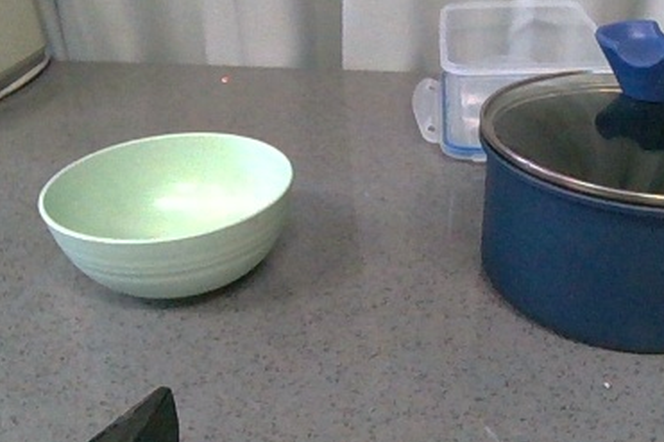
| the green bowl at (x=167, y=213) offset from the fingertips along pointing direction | 30.8 centimetres |
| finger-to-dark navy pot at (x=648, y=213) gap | 21.9 centimetres |
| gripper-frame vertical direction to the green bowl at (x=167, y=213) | Down |
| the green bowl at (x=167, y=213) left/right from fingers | Left by 14.9 centimetres |
